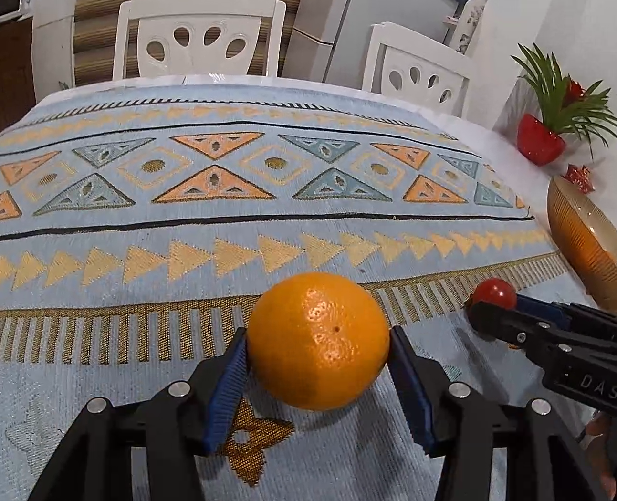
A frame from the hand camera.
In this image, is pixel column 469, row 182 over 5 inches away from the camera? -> yes
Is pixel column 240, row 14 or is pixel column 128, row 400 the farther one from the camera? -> pixel column 240, row 14
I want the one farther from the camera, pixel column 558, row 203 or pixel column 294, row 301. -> pixel column 558, row 203
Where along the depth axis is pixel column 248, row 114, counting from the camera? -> approx. 11.0 inches
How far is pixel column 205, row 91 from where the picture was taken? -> approx. 13.2 inches
